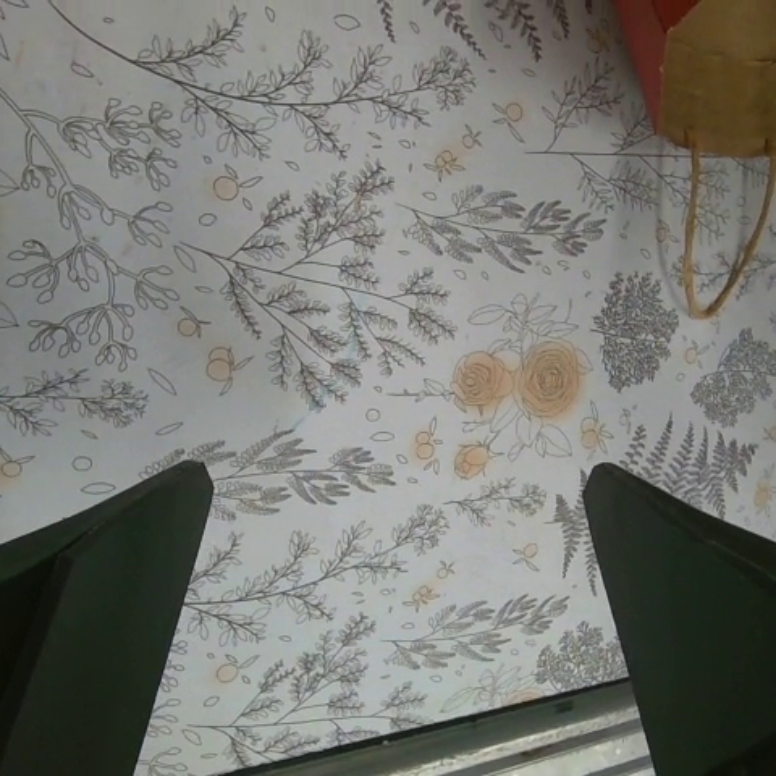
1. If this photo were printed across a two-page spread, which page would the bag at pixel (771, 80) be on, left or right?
right
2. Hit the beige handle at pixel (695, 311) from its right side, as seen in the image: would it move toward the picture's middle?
yes
